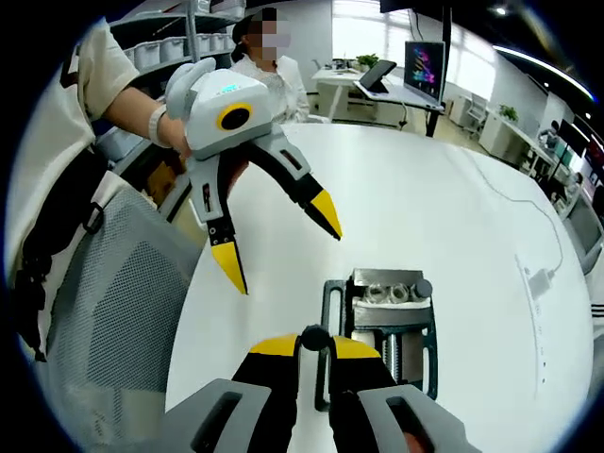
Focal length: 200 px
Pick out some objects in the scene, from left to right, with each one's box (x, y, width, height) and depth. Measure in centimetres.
gray metal shelf: [158, 174, 33, 46], 122.4 cm
white desk: [312, 69, 51, 53], 137.7 cm

